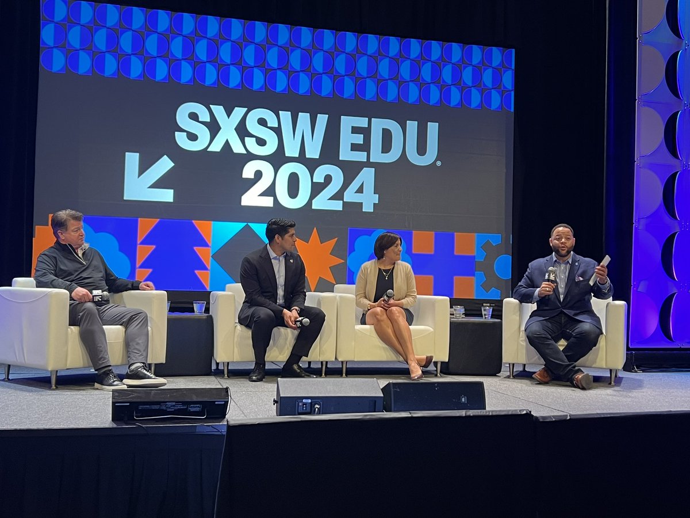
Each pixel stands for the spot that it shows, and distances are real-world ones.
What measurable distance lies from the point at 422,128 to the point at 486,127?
24.5 inches

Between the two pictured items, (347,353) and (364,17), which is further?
(364,17)

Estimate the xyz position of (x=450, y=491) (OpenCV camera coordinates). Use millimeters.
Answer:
(225, 495, 1524)

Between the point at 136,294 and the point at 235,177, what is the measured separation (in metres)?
1.68

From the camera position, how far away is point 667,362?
6.09 meters

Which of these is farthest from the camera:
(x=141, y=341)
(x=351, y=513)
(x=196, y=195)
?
(x=196, y=195)

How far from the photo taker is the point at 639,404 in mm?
4043

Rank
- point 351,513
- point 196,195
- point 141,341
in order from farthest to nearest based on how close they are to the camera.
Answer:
point 196,195 > point 141,341 > point 351,513

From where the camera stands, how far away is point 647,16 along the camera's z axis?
6.14m

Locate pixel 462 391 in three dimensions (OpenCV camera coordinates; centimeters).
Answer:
(38, 43, 230)

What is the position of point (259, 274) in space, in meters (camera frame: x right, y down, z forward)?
(-0.56, 0.10, 4.66)

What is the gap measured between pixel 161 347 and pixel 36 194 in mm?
1876

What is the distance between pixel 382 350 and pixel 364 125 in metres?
2.19

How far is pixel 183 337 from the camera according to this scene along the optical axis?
4.68m

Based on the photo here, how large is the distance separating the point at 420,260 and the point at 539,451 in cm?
474

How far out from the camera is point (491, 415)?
5.04 ft

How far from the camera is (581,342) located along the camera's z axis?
459 cm

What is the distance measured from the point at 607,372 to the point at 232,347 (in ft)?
10.1

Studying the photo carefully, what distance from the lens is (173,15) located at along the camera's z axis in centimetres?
570

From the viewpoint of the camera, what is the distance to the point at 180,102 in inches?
226

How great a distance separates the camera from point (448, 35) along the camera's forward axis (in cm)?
639

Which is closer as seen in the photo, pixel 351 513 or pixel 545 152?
pixel 351 513

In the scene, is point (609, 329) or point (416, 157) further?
point (416, 157)
